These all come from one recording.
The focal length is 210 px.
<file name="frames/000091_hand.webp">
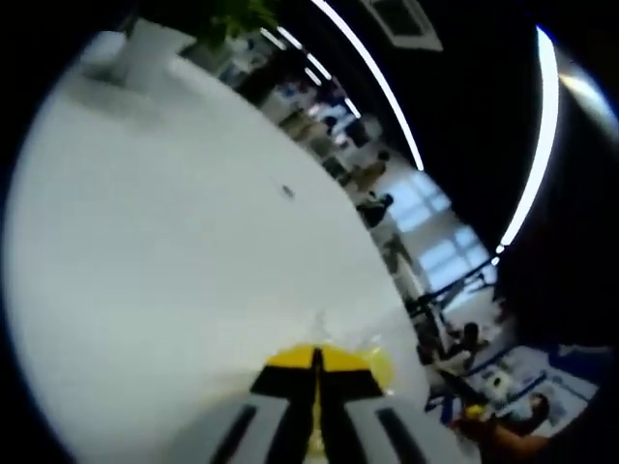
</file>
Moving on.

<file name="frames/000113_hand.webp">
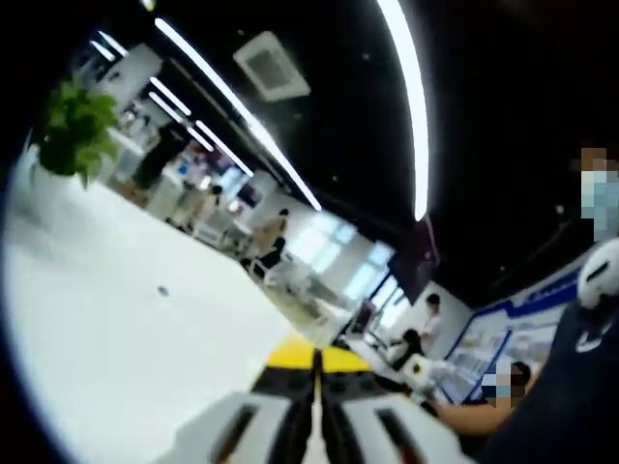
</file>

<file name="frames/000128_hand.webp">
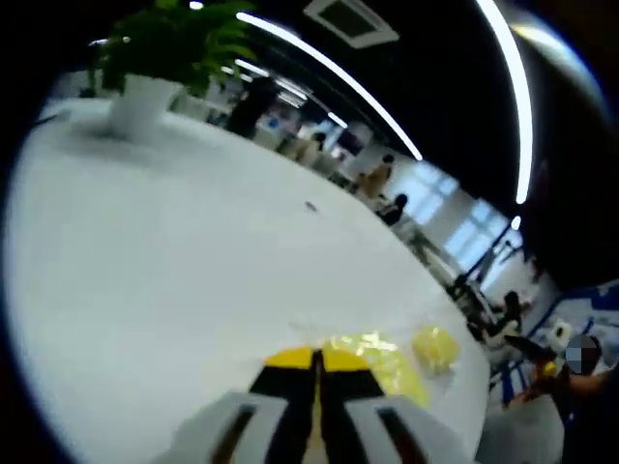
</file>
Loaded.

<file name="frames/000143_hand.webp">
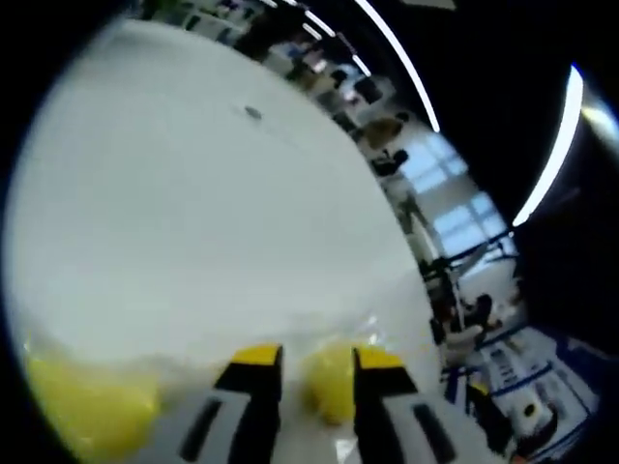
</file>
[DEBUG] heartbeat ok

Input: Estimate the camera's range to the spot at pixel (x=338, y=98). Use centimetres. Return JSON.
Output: {"value_cm": 196}
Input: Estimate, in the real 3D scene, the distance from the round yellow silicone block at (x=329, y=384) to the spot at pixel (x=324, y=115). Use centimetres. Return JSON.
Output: {"value_cm": 94}
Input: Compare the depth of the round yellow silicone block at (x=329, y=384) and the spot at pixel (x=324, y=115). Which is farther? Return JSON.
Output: {"value": "spot at pixel (x=324, y=115)"}
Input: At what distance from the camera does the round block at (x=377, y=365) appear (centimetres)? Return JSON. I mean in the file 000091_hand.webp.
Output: {"value_cm": 25}
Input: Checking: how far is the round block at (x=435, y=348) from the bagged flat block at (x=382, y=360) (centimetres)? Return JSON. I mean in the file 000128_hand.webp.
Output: {"value_cm": 15}
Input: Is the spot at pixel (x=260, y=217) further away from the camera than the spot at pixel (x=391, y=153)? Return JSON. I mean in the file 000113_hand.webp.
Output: {"value": true}
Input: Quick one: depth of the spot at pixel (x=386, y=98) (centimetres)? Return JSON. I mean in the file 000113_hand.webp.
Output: {"value_cm": 165}
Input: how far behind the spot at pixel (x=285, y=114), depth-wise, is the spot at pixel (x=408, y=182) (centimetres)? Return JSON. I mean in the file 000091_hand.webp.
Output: {"value_cm": 228}
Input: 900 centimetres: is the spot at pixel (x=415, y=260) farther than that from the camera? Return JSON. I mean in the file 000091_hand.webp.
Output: {"value": false}
